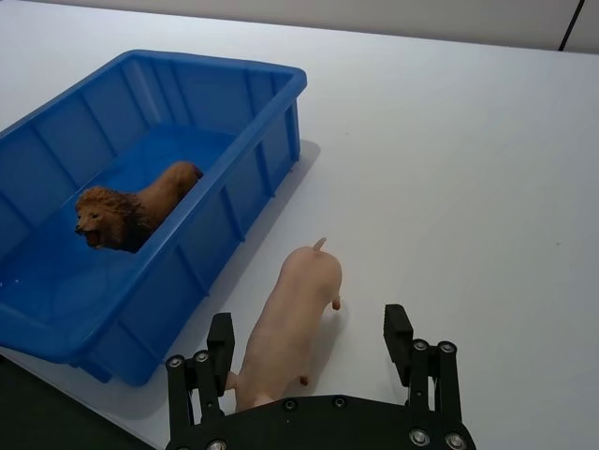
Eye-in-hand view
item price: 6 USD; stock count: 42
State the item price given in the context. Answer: The item price is 6 USD.
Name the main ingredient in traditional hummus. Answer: Chickpeas
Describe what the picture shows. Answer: A black gripper is positioned around a toy pig on a white table, next to a blue bin with a toy lion inside.
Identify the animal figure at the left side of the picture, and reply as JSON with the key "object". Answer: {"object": "toy lion"}
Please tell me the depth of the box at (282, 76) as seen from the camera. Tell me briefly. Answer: I'd say 280 millimetres.
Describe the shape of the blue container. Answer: It is a rectangular, open-topped tub with raised sides.
